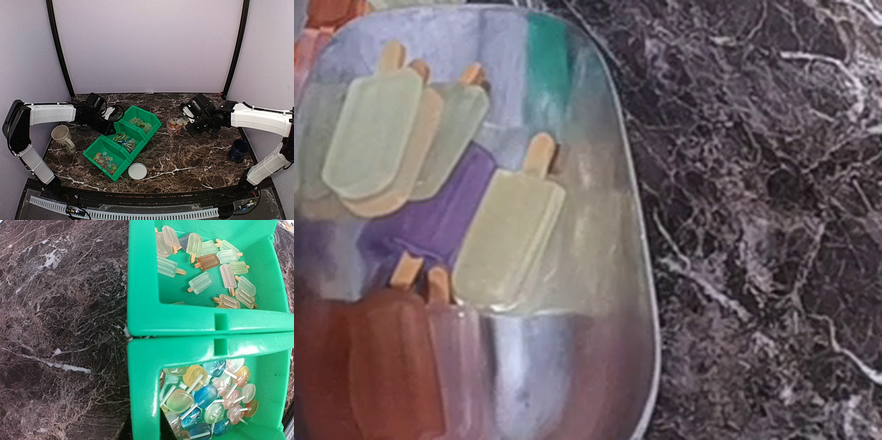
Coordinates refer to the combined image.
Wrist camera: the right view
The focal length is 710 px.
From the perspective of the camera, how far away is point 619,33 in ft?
0.904

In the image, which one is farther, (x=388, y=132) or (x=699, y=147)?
(x=699, y=147)

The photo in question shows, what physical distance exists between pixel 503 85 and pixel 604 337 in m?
0.049

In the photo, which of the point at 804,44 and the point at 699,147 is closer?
the point at 699,147

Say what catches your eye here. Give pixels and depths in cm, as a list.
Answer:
- metal scoop (495, 395): 10.0 cm

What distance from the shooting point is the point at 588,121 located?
12.2cm

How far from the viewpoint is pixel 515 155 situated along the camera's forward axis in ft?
0.383

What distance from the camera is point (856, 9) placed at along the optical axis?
34.5cm

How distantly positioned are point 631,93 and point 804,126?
0.092 meters

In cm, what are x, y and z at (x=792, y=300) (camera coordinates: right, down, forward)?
(8.9, 3.5, 29.7)

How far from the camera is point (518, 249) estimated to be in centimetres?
10.9

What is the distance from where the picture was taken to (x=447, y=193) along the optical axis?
0.363 ft

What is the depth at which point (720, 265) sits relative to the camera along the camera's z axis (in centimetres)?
28.1

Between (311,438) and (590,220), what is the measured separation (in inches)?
2.14

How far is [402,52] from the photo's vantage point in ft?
0.400

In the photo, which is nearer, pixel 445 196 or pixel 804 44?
pixel 445 196

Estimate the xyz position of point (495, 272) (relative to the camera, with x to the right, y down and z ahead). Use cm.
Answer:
(-1.4, 0.8, 10.7)
